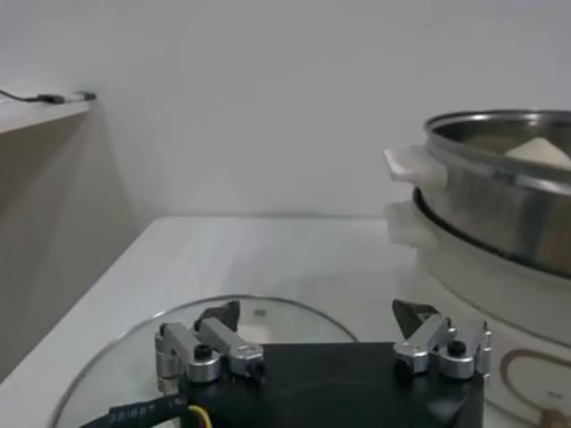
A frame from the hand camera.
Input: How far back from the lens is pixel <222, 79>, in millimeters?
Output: 628 millimeters
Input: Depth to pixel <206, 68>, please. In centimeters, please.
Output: 62.4 centimeters
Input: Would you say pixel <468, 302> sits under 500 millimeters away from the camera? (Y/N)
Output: Y
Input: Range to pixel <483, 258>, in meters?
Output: 0.287 meters
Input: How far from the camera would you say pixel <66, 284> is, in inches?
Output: 31.7 inches
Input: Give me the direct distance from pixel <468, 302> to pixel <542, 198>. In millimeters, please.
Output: 114 millimeters
